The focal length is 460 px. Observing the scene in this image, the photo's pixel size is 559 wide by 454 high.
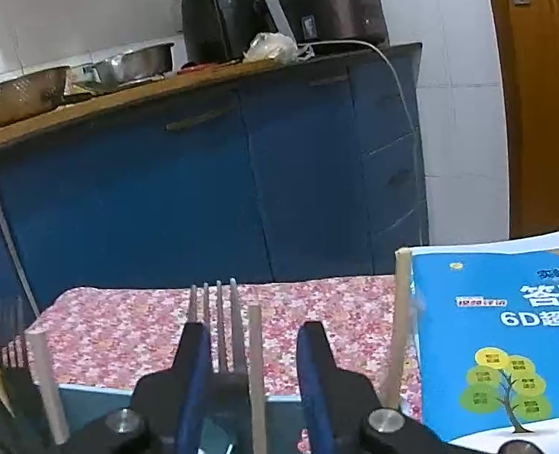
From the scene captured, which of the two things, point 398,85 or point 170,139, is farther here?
point 398,85

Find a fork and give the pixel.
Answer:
[219,327]

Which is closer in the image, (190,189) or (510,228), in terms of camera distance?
(190,189)

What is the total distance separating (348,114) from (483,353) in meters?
0.890

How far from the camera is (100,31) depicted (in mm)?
1096

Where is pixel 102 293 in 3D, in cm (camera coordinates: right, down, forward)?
(-20.5, 7.8, 50.1)

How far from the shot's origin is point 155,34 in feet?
4.035

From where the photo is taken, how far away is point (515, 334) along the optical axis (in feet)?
0.992

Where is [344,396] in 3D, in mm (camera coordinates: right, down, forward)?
(14, 35, 91)

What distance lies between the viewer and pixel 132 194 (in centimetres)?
68.9

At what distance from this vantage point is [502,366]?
27.3cm

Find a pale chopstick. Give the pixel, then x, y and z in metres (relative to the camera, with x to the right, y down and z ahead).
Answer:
[257, 409], at (-0.007, 0.065, 0.153)

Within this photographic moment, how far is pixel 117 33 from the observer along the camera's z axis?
44.79 inches

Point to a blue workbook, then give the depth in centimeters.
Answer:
[547, 359], 27.0 centimeters

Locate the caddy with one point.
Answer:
(92, 409)

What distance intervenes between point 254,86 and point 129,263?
0.411 metres

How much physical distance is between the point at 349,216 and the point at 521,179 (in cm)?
53.4

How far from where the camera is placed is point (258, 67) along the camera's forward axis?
82.7 centimetres

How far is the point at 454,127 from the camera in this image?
4.478 feet

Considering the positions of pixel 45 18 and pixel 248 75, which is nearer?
pixel 248 75

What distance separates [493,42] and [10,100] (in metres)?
1.260
